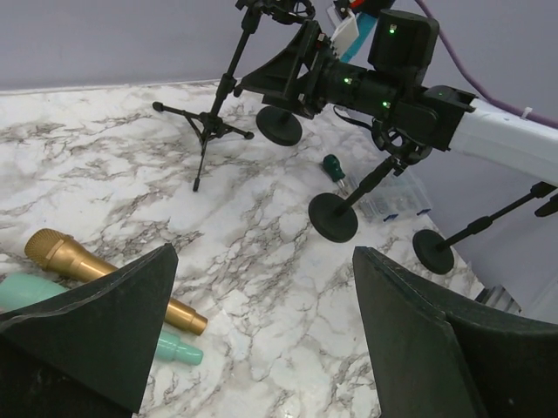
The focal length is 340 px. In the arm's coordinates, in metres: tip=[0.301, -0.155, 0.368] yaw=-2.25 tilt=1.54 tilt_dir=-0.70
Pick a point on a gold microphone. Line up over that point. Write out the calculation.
Gold microphone: pixel (55, 250)
Spot straight below the gripper: (152, 392)
Gap right in the image ≈ -0.145 m
Gap up in the image ≈ 0.130 m
Image right, in the arm's axes = (cos(yaw), sin(yaw)) = (cos(-2.25), sin(-2.25)) = (-0.628, -0.778)
Image up, in the arm's axes = (-sin(yaw), cos(yaw)) = (0.778, -0.628)
Move = gap right × image right + gap up × image up = -0.145 × (-0.628, -0.778) + 0.130 × (0.778, -0.628) = (0.192, 0.031) m
New position = tip + move = (0.301, -0.155) + (0.192, 0.031) = (0.493, -0.124) m
Length of the move = √(0.192² + 0.031²) = 0.194 m
Lined up before the move (within 0.02 m)? 0.194 ≥ 0.02, so no
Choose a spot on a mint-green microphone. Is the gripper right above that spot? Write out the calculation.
Mint-green microphone: pixel (22, 291)
Spot straight below the gripper: (152, 392)
Gap right in the image ≈ -0.159 m
Gap up in the image ≈ 0.079 m
Image right, in the arm's axes = (cos(yaw), sin(yaw)) = (cos(-2.25), sin(-2.25)) = (-0.628, -0.778)
Image up, in the arm's axes = (-sin(yaw), cos(yaw)) = (0.778, -0.628)
Move = gap right × image right + gap up × image up = -0.159 × (-0.628, -0.778) + 0.079 × (0.778, -0.628) = (0.161, 0.074) m
New position = tip + move = (0.301, -0.155) + (0.161, 0.074) = (0.462, -0.081) m
Length of the move = √(0.161² + 0.074²) = 0.177 m
Lined up (within 0.02 m)? 0.177 ≥ 0.02, so no
